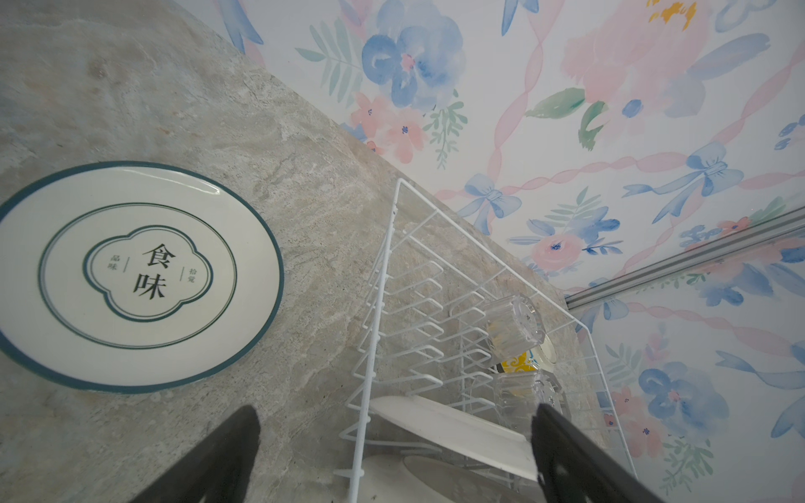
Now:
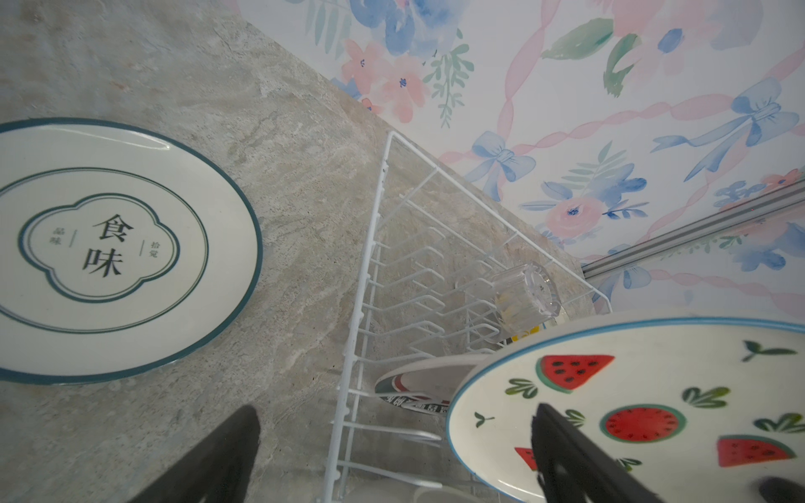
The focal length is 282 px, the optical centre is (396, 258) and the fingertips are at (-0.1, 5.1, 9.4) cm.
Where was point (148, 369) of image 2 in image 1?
[184, 383]
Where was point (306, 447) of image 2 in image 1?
[317, 461]
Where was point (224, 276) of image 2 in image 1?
[250, 300]
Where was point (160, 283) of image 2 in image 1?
[196, 305]
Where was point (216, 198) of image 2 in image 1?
[245, 231]
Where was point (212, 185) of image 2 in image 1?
[242, 220]
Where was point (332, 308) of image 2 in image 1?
[340, 332]
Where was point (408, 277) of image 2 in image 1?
[409, 305]
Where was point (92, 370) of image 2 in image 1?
[138, 382]
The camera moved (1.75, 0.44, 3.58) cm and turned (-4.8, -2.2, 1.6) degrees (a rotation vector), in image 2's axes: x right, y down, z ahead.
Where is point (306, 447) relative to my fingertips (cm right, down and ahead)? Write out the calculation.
Match in image 1: (317, 461)
Lens distortion: small
Without the rotation = (317, 461) rotated by (4.8, 2.2, -1.6) degrees = (337, 427)
Shift in x = 337 - 306 = 31 px
Pixels from centre = 337 - 396 = -59 px
Depth = (focal length * move right - pixels from centre * move ahead) / shift = (282 * 1.75 - (-59) * 3.58) / 31 = (493.5 - (-211.22)) / 31 = 704.72 / 31 = 22.7 cm
Right of the camera ≈ -7.2 cm
Down from the camera ≈ 14.3 cm
Offset = (right, down, depth) - fingertips = (-7.2, 14.3, 22.7) - (-0.1, 5.1, 9.4) = (-7.1, 9.2, 13.3) cm
Between the fingers? no
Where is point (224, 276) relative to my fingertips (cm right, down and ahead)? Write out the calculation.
Match in image 1: (250, 300)
Lens distortion: small
Without the rotation = (250, 300) rotated by (4.8, 2.2, -1.6) degrees = (266, 279)
Shift in x = 266 - 224 = 42 px
Pixels from centre = 266 - 396 = -130 px
Depth = (focal length * move right - pixels from centre * move ahead) / shift = (282 * 1.75 - (-130) * 3.58) / 42 = (493.5 - (-465.4)) / 42 = 958.9 / 42 = 22.8 cm
Right of the camera = (x - centre x) * depth / focal length = (224 - 396) * 22.8 / 282 = -13.9 cm
Down from the camera = (y - centre y) * depth / focal length = (276 - 258) * 22.8 / 282 = 1.5 cm
Offset = (right, down, depth) - fingertips = (-13.9, 1.5, 22.8) - (-0.1, 5.1, 9.4) = (-13.8, -3.6, 13.4) cm
Between the fingers? no
